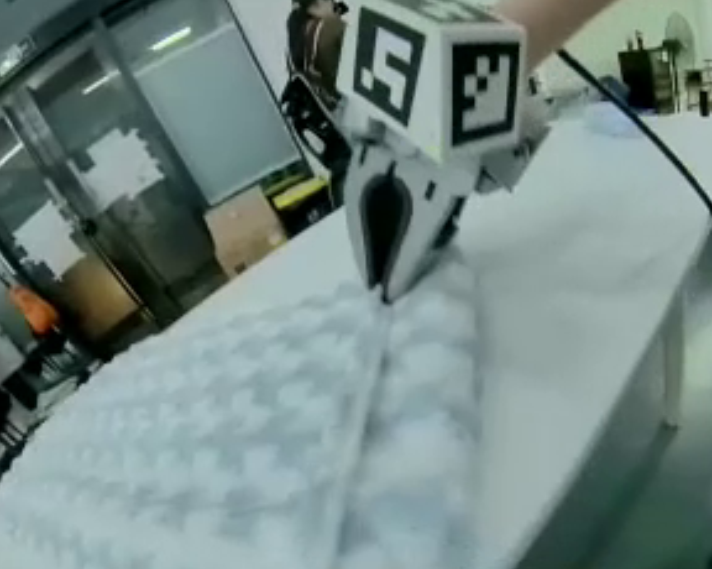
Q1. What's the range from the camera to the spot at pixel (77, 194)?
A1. 113.9 inches

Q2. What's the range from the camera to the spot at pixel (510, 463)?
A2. 5.4 inches

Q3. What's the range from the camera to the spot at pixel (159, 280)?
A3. 129.3 inches

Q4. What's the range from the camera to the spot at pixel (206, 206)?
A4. 128.6 inches

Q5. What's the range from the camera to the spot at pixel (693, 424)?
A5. 27.3 inches

